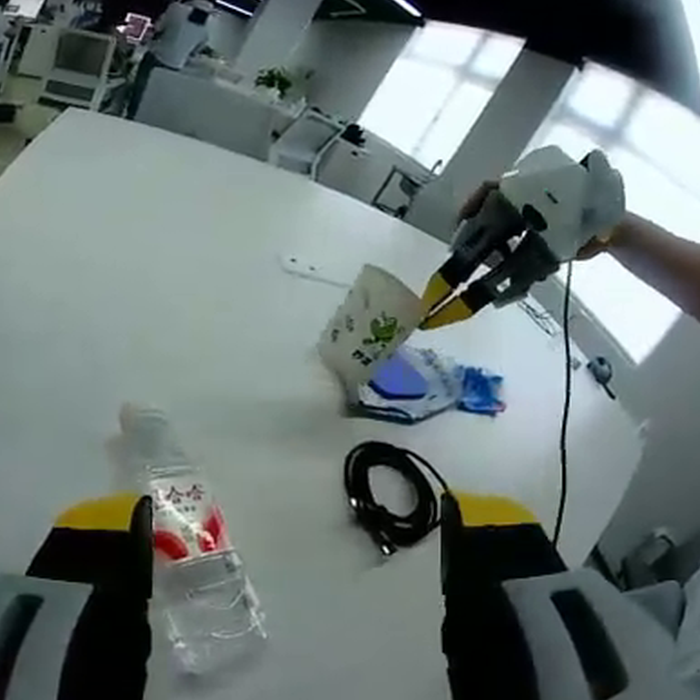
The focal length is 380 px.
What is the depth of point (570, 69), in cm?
196.1
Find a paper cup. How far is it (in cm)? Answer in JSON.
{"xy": [378, 316], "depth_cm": 29.2}
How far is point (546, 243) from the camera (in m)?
0.231
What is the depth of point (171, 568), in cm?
15.5
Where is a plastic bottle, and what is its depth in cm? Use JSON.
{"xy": [204, 595], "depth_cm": 15.6}
